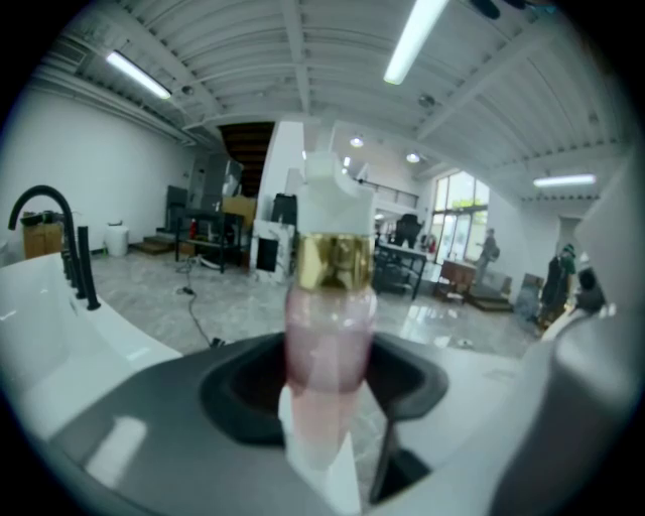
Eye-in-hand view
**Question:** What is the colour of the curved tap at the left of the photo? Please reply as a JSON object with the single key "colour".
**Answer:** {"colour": "black"}

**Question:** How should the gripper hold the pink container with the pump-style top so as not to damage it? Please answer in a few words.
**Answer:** Gently, upright, around its body.

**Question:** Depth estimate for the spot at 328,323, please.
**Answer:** 0.2ft

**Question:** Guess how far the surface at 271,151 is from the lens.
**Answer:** 7.3ft

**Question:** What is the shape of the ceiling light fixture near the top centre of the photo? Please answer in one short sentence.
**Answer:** It is a long, narrow bar.

